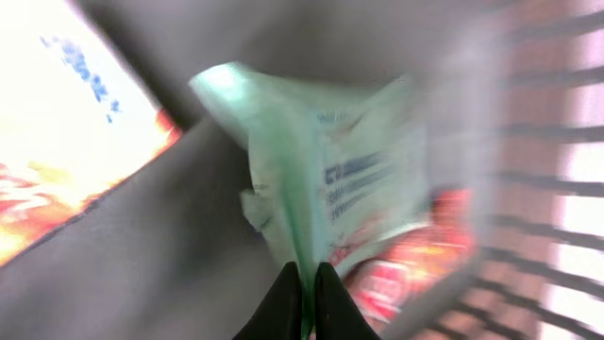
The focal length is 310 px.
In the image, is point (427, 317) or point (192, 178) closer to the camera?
point (192, 178)

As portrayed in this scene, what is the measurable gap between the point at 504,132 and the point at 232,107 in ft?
0.67

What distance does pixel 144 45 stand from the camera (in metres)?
0.12

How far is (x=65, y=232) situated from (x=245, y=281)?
0.08 meters

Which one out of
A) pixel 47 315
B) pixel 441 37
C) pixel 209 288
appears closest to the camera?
pixel 47 315

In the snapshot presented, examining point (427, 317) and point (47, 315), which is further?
point (427, 317)

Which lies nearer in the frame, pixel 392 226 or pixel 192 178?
pixel 192 178

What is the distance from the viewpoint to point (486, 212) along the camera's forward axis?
24.6 centimetres

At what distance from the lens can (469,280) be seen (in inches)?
9.99

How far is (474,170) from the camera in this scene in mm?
241

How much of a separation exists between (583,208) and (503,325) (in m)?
0.10

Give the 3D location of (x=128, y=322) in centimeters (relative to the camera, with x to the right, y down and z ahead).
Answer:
(-7.6, 6.6, 13.1)

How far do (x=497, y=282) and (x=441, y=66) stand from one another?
17.6 centimetres

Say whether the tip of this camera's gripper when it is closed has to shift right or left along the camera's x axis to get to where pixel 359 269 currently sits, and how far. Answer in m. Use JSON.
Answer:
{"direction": "right", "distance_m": 0.033}

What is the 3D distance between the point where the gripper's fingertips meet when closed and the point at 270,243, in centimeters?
6.9

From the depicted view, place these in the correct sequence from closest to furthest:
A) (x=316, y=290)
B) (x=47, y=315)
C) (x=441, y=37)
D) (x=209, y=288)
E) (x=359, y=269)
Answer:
1. (x=316, y=290)
2. (x=47, y=315)
3. (x=209, y=288)
4. (x=359, y=269)
5. (x=441, y=37)

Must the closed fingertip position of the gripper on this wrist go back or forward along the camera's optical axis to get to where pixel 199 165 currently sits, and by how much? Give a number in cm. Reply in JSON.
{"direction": "forward", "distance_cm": 4.1}

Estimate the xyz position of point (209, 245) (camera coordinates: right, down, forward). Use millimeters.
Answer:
(-45, 35, 145)

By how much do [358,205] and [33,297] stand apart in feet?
0.46

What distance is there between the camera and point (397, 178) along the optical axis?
0.591ft

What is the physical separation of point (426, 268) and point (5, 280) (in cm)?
21.4

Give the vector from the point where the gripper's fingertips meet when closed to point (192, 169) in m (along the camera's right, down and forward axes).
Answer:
(-0.049, -0.034, 0.040)

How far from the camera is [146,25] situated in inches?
4.56

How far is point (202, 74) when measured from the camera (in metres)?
0.13

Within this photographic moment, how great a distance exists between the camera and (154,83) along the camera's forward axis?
121mm

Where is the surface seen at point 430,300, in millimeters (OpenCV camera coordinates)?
(99, 102, 237)

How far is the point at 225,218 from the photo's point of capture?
14.7 centimetres
